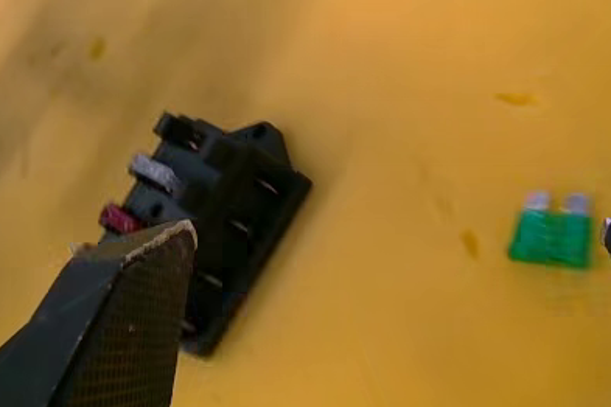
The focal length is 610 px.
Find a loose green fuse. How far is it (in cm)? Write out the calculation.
Pixel: (543, 233)
Edges: (515, 225), (591, 232)
Size in pixels = sqrt((591 - 515)**2 + (232 - 225)**2) = 76 px
True size ~ 1.7 cm
Depth = focal length * true size / size in pixels = 610 * 1.7 / 76 = 13.6 cm
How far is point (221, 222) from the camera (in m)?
0.179
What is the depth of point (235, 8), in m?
0.251
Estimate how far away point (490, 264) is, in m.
0.154
